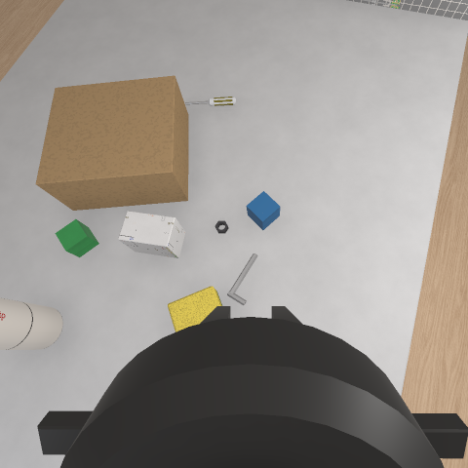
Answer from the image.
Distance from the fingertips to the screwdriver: 43.5 cm.
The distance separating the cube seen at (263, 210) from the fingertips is 26.7 cm.
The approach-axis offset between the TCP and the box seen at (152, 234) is 23.3 cm.
